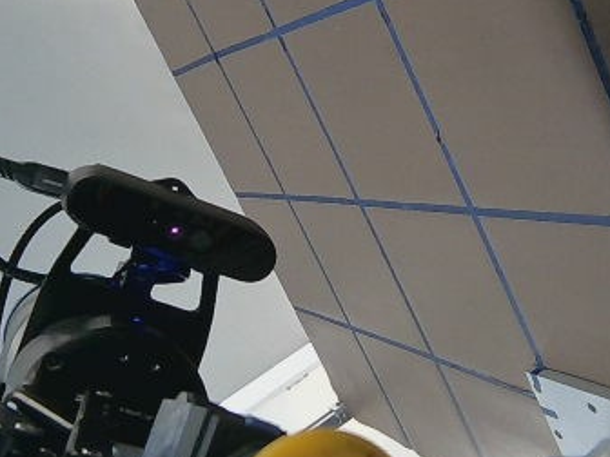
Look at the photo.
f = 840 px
### how much further is the spot at pixel 364,359 than the spot at pixel 423,256 from the cam
I need it in mm.
374 mm.

### I'd like the distance from the camera to the spot at pixel 600,35. I need it in mm.
595 mm.

### what is distance of the spot at pixel 318,274 to the camera
I need it in mm.
1354 mm.

### which is deeper the spot at pixel 255,428 or the spot at pixel 411,223
The spot at pixel 411,223.

### Measure how far the spot at pixel 423,256 and the spot at pixel 318,274 are from each other. I need it in mm.
368 mm.

### What's the straight distance from the spot at pixel 411,223 over to the spot at pixel 600,35 (mm)?
427 mm.

### Is the spot at pixel 264,428 less than 90 mm from the camera?
No.

